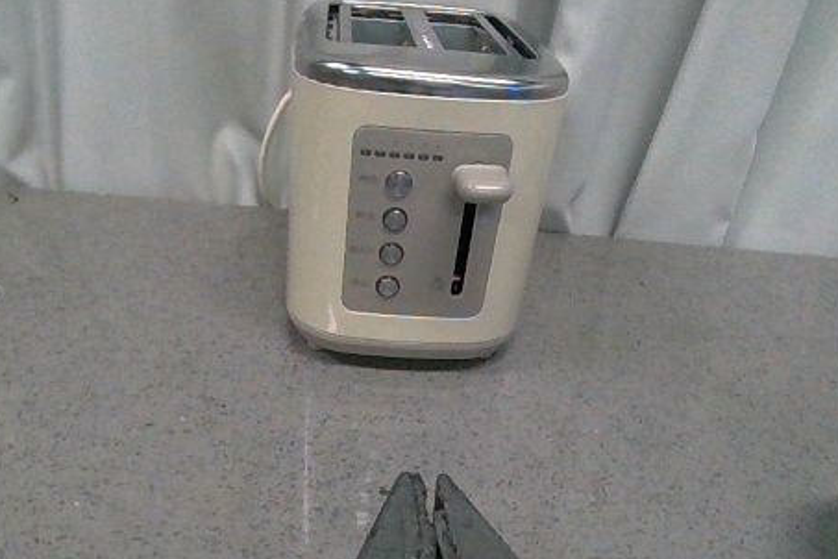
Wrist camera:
The span of the toaster at (426, 106) from edge to edge is 5.6 inches.
